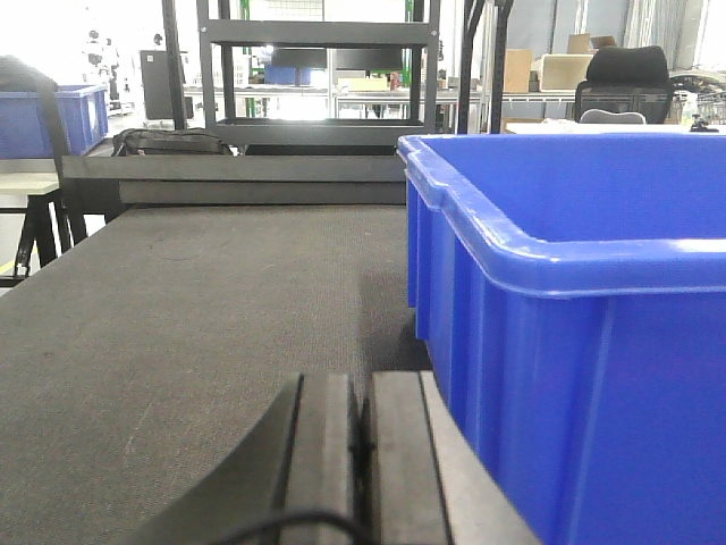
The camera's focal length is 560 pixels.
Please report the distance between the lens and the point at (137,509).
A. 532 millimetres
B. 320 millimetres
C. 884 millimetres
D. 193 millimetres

B

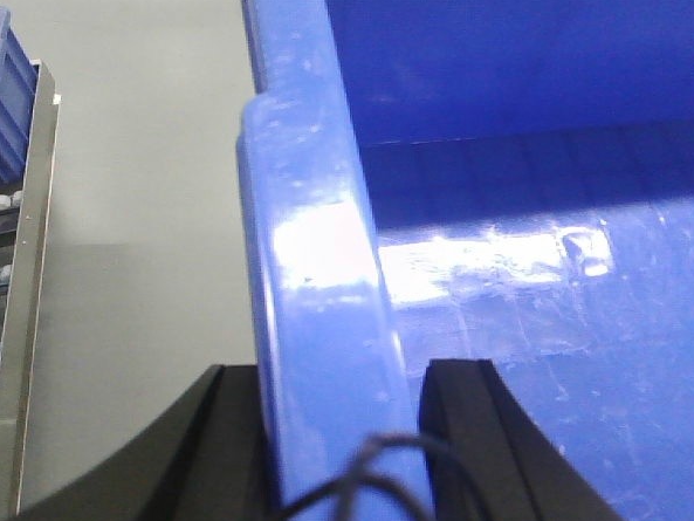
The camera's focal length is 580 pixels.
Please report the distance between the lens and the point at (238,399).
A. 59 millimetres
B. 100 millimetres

B

